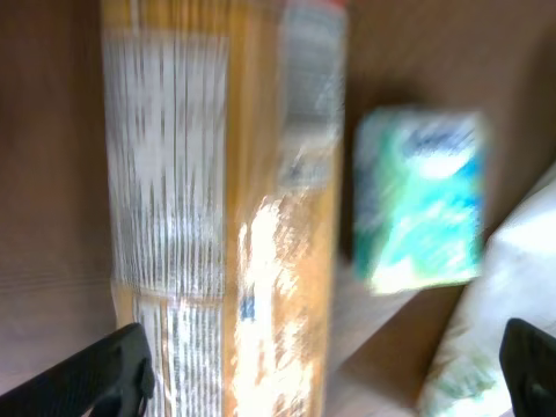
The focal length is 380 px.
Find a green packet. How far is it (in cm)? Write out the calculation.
Location: (417, 167)
Opposite edges: (415, 288), (419, 110)
Apparent span = √((419 - 415)² + (288 - 110)²) = 178 px
True span ≈ 6.7 cm
Depth = focal length · true span / apparent span = 380 · 6.7 / 178 = 14.3 cm
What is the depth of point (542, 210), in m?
0.184
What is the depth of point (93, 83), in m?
0.131
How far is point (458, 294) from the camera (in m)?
0.198
